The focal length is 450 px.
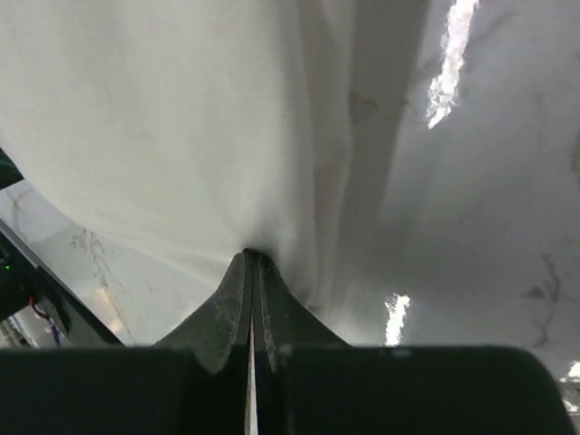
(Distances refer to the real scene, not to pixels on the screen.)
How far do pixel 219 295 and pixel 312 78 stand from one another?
0.055 m

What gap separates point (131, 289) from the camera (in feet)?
0.927

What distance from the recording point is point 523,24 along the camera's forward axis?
0.236 feet

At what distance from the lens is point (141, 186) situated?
0.182m

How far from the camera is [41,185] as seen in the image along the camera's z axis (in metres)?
0.220

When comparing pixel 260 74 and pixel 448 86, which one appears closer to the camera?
pixel 448 86

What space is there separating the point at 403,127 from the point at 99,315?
360mm

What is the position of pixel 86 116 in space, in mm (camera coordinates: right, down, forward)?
(-85, -42, 180)

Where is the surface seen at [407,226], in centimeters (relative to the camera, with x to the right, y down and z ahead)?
(2.7, 0.2, 10.8)

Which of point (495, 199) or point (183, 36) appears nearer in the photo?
point (495, 199)

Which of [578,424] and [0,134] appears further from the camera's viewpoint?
[0,134]

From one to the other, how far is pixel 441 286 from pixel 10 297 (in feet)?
1.748

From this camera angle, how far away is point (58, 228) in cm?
33.6

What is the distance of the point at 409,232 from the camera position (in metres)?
0.108

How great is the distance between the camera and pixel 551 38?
0.070 metres

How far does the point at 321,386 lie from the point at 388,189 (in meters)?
0.078

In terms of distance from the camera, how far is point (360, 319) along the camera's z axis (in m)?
0.138

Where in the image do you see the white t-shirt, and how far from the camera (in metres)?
[148,99], 0.148 metres
